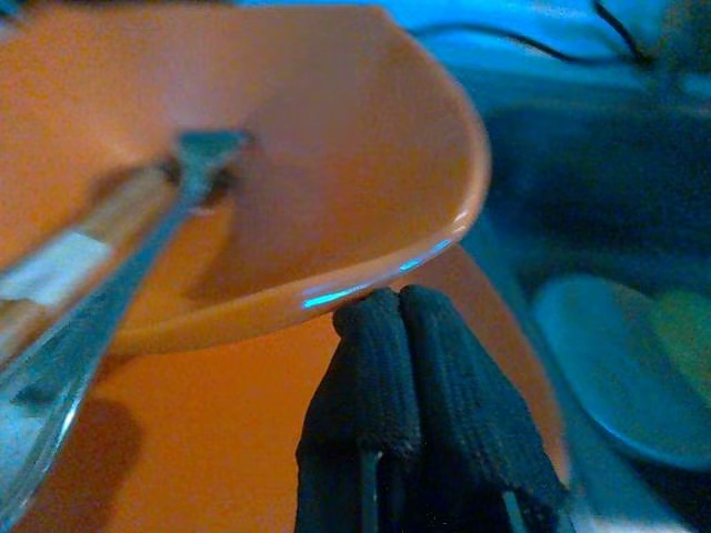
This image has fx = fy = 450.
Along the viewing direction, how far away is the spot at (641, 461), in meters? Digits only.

0.316

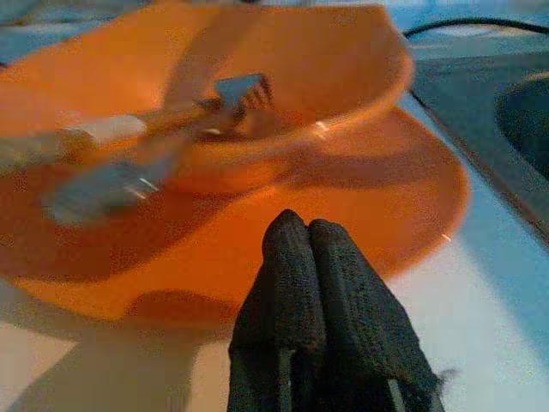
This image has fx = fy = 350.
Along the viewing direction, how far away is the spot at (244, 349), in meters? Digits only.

0.060

